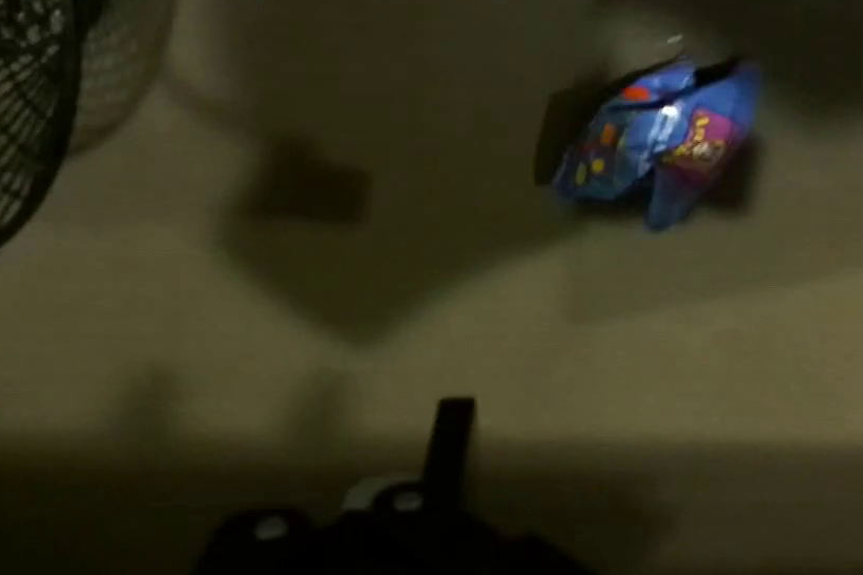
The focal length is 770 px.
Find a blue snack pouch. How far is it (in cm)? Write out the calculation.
Pixel: (664, 135)
Opposite edges: (613, 96), (718, 177)
Span in pixels = √((718 - 613)² + (177 - 96)²) = 133 px
True span ≈ 4.6 cm
Depth = focal length × true span / span in pixels = 770 × 4.6 / 133 = 26.6 cm
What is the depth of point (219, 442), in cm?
38.3
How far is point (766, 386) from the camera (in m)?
0.378
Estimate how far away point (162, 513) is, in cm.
41.6
